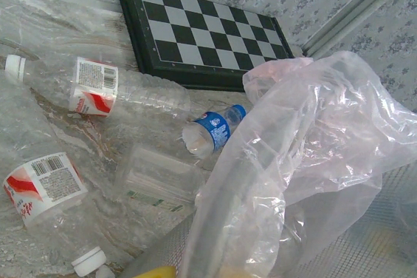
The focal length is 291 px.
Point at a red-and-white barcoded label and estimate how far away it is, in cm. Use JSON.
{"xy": [44, 189], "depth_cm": 26.9}
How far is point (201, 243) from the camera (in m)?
0.074
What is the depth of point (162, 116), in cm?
42.3
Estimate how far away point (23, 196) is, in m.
0.268
